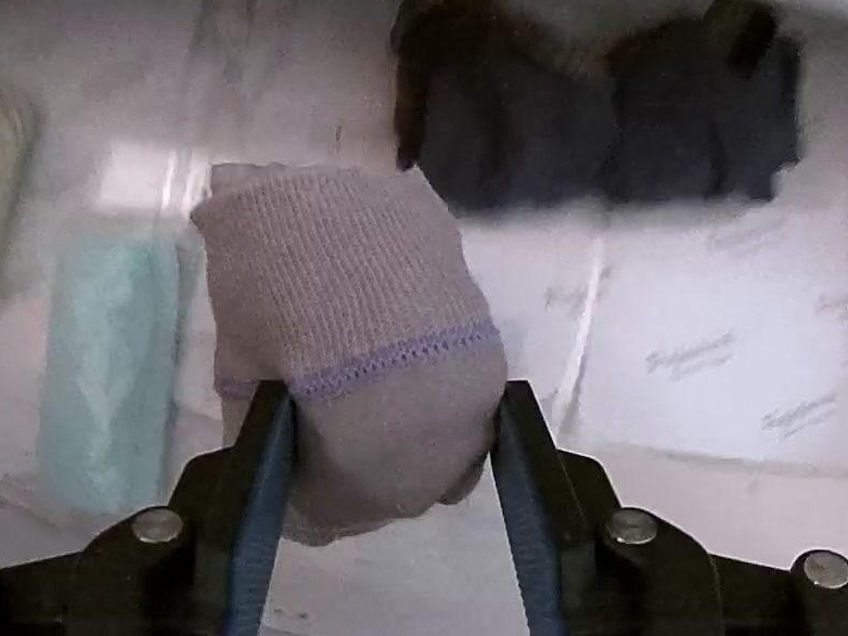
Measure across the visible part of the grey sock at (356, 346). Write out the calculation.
True size: about 7.0 cm
Edge pixels: (331, 167), (383, 526)
Size in pixels = sqrt((383 - 331)^2 + (526 - 167)^2) = 363 px
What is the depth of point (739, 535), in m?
0.197
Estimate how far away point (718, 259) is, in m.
0.218
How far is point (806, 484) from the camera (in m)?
0.198
